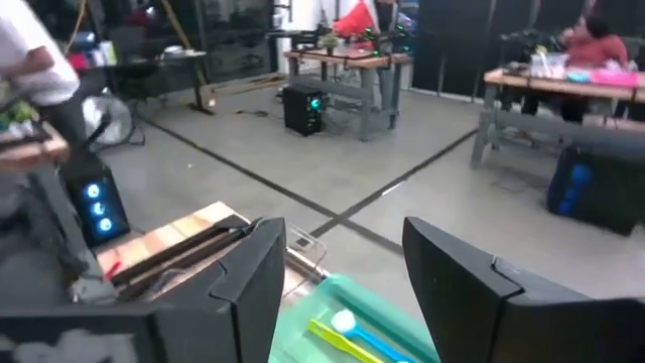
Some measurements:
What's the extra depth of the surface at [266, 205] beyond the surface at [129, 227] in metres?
approx. 0.38 m
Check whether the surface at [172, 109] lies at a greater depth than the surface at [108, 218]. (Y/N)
Y
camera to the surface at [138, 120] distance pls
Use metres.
approx. 4.44 m
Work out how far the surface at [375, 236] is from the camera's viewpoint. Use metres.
approx. 2.15 m
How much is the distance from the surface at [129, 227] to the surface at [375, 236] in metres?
approx. 1.61 m
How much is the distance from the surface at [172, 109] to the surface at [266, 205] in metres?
approx. 3.19 m
